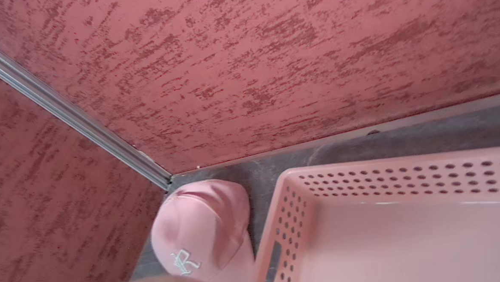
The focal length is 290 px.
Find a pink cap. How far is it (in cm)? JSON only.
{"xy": [202, 246], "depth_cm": 45.4}
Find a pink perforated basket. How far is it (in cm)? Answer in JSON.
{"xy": [469, 273], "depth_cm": 28.8}
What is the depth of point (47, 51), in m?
0.55
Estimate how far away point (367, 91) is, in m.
0.45
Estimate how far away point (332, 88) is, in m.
0.46
